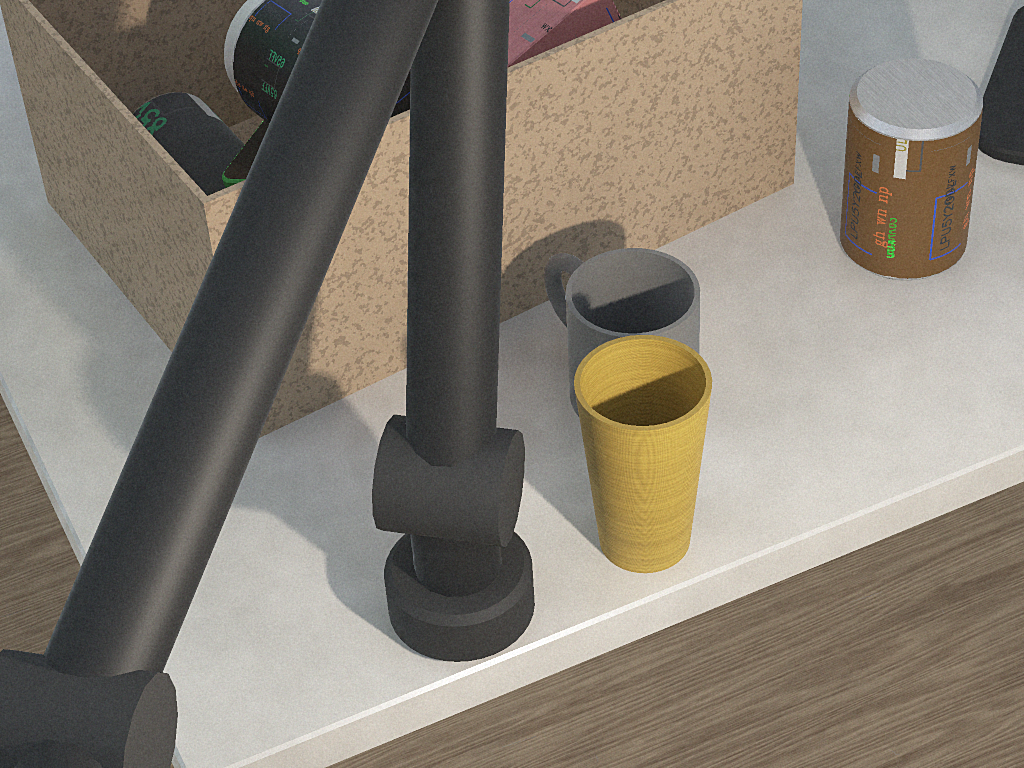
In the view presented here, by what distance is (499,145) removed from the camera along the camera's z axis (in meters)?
1.02

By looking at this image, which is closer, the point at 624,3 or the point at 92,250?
the point at 92,250

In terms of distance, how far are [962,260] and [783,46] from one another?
0.16 m

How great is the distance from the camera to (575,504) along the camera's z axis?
121.3 cm

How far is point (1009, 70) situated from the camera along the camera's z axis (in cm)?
145.3

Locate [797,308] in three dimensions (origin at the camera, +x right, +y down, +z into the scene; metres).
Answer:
(0.164, -0.043, 1.316)

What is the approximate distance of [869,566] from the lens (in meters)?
2.04

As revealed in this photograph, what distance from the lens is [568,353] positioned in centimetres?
124.6

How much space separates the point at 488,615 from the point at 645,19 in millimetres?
345

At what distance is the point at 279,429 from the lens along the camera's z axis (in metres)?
1.26

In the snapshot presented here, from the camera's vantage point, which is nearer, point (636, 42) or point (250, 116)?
point (636, 42)

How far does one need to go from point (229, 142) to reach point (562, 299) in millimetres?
225

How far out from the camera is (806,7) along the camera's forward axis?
1530 mm

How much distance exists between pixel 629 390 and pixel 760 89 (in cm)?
26.0

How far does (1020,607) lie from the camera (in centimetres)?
200.1

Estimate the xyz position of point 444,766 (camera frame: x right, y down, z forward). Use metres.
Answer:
(-0.056, 0.319, 1.907)

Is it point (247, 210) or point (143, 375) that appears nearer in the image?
point (247, 210)
